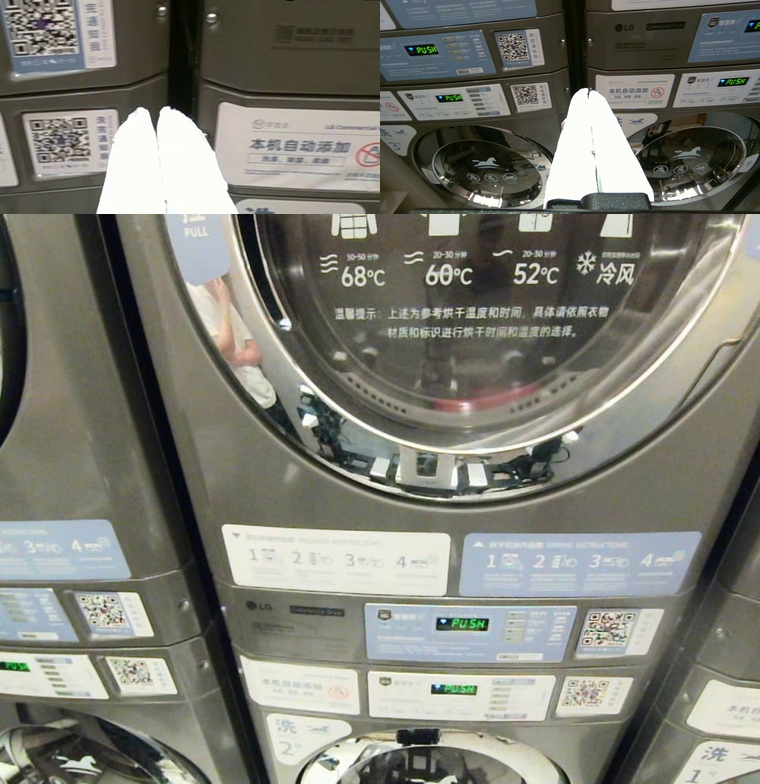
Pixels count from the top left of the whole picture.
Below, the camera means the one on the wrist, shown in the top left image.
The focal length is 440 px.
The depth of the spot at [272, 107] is 460 mm.
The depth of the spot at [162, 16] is 444 mm.
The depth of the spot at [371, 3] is 405 mm.
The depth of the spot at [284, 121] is 470 mm.
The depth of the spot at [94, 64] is 433 mm.
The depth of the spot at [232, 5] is 413 mm.
